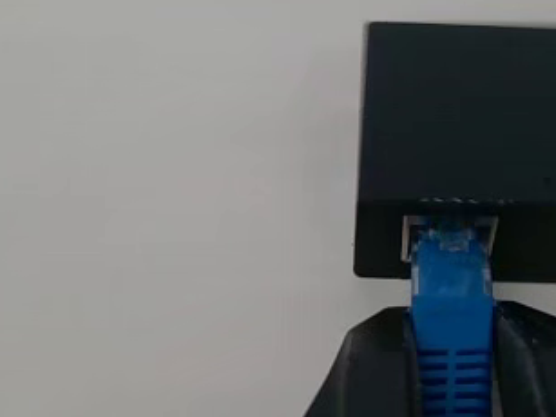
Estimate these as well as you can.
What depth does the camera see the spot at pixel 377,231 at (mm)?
About 102 mm.
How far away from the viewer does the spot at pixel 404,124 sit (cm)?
About 10.7 cm.
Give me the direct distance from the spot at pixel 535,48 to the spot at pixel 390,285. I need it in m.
About 0.047 m.
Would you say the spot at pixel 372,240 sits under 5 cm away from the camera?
No.
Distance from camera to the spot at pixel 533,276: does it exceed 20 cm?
No.
